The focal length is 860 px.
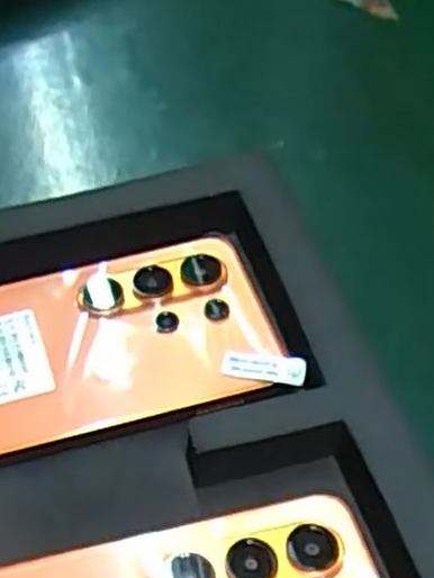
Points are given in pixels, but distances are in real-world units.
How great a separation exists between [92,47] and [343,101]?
0.550 ft

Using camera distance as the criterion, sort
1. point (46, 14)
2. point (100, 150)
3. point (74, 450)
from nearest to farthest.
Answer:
point (74, 450) < point (100, 150) < point (46, 14)

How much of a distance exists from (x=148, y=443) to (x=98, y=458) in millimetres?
19

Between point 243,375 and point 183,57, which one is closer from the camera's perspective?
point 243,375

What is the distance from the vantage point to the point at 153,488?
295 mm

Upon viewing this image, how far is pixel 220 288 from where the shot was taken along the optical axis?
0.34 m

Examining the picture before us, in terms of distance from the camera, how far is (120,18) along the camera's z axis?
60.1 cm

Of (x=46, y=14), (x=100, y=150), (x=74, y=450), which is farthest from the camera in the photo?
(x=46, y=14)

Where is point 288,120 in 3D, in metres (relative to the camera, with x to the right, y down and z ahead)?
(0.041, -0.097, 0.534)

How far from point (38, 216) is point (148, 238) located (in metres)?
0.04

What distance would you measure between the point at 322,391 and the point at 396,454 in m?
0.03

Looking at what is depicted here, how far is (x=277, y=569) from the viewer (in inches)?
10.33

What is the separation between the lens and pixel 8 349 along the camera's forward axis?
318 mm

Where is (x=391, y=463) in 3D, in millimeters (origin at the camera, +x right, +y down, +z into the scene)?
(56, 56, 277)

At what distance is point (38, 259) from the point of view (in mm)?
344

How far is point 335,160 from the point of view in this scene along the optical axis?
518mm

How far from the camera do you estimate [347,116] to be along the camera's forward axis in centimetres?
53.0

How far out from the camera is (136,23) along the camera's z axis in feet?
1.97

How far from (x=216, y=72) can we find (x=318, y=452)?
0.33 meters

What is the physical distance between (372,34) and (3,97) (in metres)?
0.24

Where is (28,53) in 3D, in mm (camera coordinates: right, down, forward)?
(-122, -151, 574)
